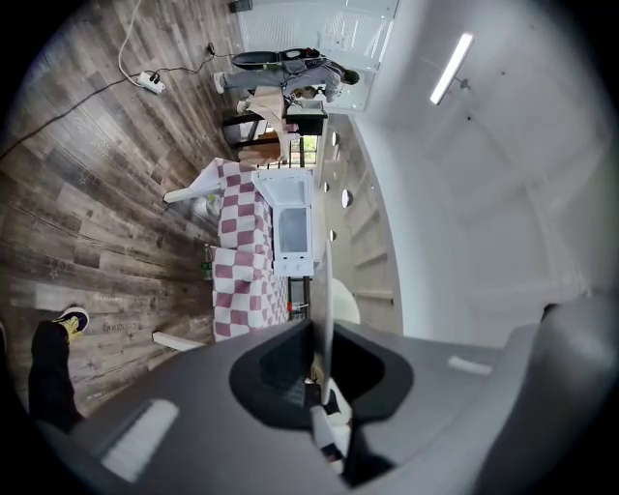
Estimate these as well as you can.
> Which of these is closer to the viewer: the surface at [325, 161] or the surface at [193, 196]?
The surface at [193, 196]
> What's the length of the vector from the surface at [419, 328] to the surface at [193, 196], in centimetres?
281.4 centimetres
> Quick one: the surface at [180, 302] nearer the lens than the surface at [267, 177]?
Nope
